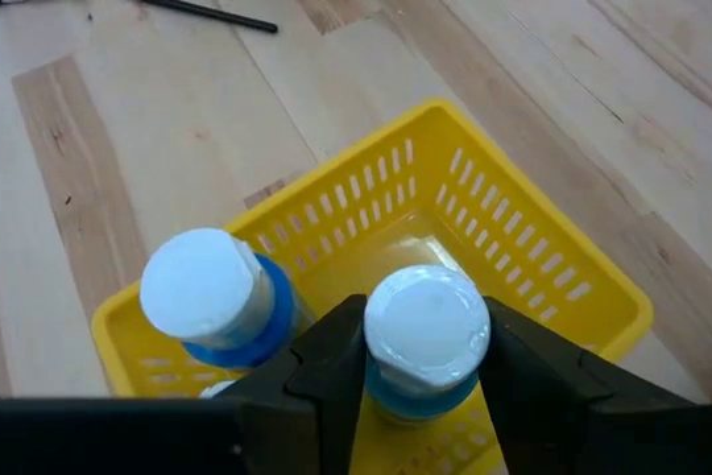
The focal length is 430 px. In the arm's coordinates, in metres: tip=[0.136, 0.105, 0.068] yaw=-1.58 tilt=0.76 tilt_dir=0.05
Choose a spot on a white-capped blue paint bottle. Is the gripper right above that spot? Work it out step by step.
White-capped blue paint bottle: at (423, 335)
Where the gripper would land: (422, 311)
Offset right in the image ≈ 0.000 m
Offset up in the image ≈ -0.010 m
Image right, in the arm's axes = (cos(yaw), sin(yaw)) = (cos(-1.58), sin(-1.58)) = (-0.009, -1.000)
Image up, in the arm's axes = (-sin(yaw), cos(yaw)) = (1.000, -0.009)
Move = offset right × image right + offset up × image up = 0.000 × (-0.009, -1.000) + (-0.010) × (1.000, -0.009) = (-0.010, 0.000) m
Target = tip + move = (0.136, 0.105) + (-0.010, 0.000) = (0.126, 0.105) m
Length of the move = √((-0.010)² + 0.000²) = 0.010 m
Lined up (within 0.02 m)? 0.010 < 0.02, so yes
